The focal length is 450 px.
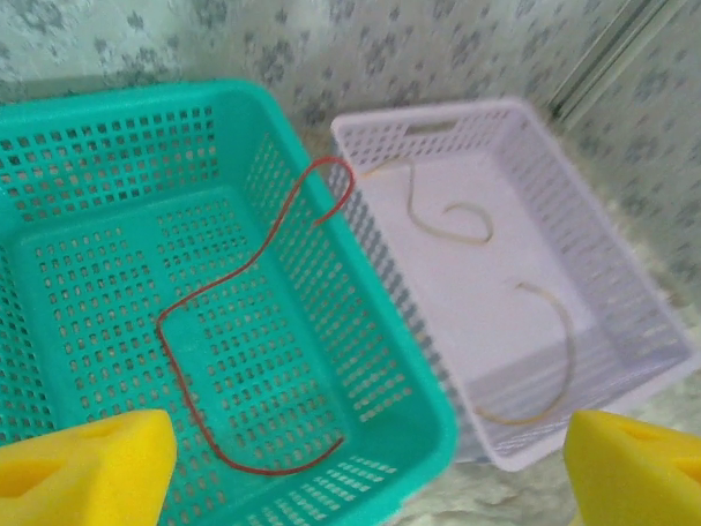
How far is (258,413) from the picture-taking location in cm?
36.4

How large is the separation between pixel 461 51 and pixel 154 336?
447mm

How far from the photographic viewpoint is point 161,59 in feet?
1.240

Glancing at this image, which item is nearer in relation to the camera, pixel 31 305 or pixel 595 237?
pixel 31 305

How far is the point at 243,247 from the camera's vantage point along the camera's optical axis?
1.414 feet

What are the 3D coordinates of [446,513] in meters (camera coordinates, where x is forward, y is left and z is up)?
(0.367, -0.079, -0.207)

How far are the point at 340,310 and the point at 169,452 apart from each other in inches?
10.59

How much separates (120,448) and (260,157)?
0.357m

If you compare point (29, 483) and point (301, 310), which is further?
point (301, 310)

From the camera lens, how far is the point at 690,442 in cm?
7.3

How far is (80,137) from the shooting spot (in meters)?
0.354

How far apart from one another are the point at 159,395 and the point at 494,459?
0.255 metres

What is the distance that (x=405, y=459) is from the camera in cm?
29.4

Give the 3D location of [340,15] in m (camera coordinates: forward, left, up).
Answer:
(0.413, 0.009, 0.226)

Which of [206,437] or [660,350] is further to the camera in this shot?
[660,350]

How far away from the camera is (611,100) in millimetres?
657

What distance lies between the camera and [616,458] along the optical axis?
0.075 meters

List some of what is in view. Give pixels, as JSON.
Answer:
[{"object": "red wire", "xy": [177, 370]}]
